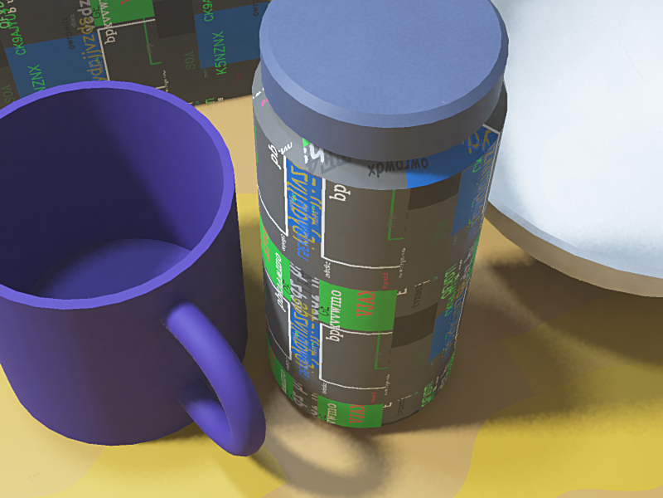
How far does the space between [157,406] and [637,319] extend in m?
0.169

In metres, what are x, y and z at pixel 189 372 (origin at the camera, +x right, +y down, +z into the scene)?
(-0.043, 0.037, 0.319)

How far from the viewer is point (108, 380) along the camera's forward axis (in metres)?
0.304

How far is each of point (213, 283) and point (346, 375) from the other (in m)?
0.048

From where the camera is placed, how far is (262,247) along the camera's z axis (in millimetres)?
300

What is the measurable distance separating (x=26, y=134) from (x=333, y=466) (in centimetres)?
14.1

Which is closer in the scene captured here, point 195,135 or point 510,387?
point 195,135

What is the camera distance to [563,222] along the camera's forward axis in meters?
0.389

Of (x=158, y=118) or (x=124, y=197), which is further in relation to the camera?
(x=124, y=197)

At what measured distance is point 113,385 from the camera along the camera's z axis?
306mm

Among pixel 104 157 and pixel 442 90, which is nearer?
pixel 442 90

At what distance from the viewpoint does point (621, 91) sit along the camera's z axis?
42.6cm

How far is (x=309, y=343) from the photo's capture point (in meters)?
0.303

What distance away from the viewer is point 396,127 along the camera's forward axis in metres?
0.226

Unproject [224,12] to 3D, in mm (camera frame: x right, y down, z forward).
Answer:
(-40, -88, 391)

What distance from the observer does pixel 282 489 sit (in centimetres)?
33.0
